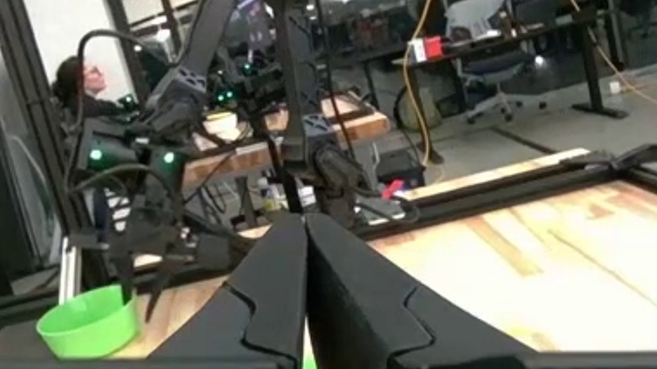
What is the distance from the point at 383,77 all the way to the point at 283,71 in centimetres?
310.0

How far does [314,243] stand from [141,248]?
586mm

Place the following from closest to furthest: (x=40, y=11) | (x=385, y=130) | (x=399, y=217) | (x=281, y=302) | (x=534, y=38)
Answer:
(x=281, y=302)
(x=399, y=217)
(x=385, y=130)
(x=40, y=11)
(x=534, y=38)

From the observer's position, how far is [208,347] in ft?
0.194

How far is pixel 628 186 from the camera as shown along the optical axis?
0.745m

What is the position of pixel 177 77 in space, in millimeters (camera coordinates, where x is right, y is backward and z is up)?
(-179, -645, 127)

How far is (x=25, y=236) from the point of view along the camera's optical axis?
3302 mm

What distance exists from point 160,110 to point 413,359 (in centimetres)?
61.3

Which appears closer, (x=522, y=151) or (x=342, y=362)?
(x=342, y=362)

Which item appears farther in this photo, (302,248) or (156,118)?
(156,118)

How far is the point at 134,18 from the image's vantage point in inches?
133.41

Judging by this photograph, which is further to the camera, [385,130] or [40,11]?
[40,11]

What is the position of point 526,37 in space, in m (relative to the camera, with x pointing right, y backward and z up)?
(1.233, -3.685, 0.935)

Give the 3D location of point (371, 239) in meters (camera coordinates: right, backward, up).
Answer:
(0.055, -0.778, -0.074)

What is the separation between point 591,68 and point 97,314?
380.8cm

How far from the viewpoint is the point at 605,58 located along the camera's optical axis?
152.46 inches

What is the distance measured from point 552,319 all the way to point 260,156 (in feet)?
4.177

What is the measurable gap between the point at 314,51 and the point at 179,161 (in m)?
0.235

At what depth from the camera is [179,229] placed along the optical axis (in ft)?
2.116

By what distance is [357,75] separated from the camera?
3.743 m

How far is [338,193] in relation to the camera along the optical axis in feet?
2.507

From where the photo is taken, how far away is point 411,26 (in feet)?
12.242

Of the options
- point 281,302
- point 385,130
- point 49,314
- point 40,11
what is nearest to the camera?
point 281,302
